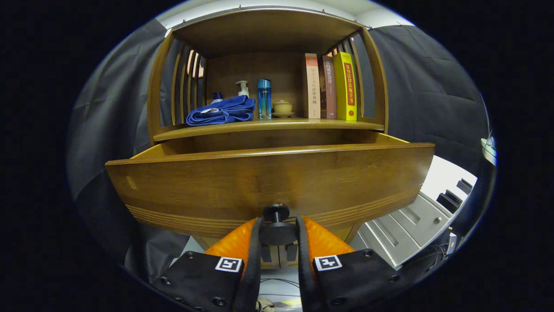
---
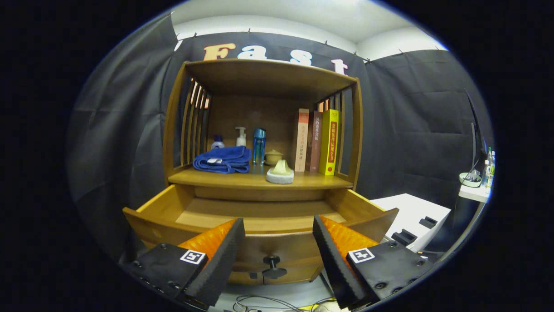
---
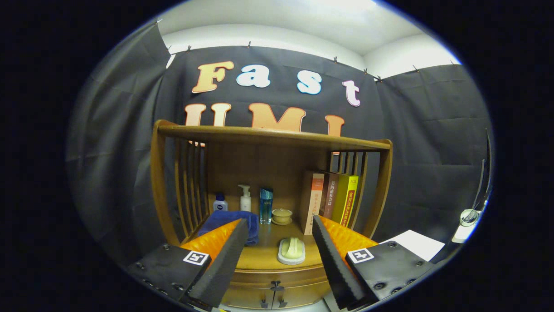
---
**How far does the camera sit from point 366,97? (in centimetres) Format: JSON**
{"answer_cm": 108.4}

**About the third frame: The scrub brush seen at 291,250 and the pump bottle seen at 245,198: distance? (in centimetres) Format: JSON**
{"answer_cm": 31.8}

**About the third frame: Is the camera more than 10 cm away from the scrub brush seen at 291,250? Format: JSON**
{"answer": true}

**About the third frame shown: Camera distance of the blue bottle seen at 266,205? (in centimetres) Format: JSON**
{"answer_cm": 56.4}

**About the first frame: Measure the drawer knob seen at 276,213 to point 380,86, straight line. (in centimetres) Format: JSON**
{"answer_cm": 38.6}

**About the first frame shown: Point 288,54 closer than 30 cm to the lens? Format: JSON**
{"answer": false}

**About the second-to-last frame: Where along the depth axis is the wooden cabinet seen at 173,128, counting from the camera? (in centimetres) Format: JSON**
{"answer_cm": 33.3}

